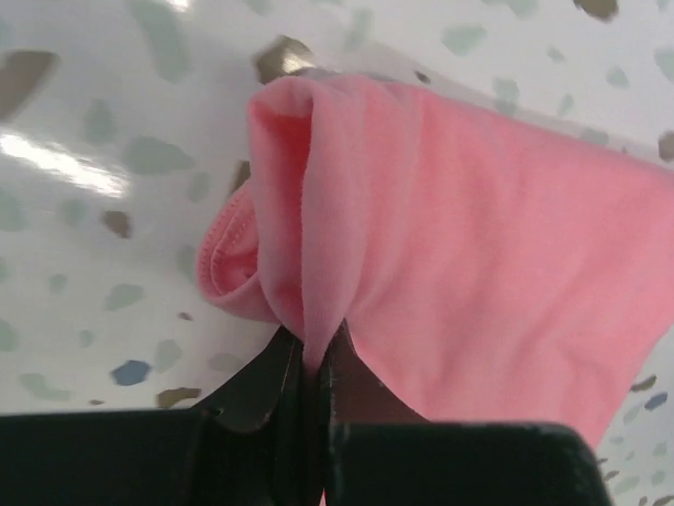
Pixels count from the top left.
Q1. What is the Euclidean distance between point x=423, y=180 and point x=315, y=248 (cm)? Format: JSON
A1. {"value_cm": 5.8}

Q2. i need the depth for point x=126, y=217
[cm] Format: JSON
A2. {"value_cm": 15.0}

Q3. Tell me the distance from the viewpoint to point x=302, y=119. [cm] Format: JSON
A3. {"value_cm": 12.2}

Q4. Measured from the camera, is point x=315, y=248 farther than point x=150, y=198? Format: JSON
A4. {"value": false}

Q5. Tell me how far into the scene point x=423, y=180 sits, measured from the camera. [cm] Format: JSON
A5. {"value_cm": 15.3}

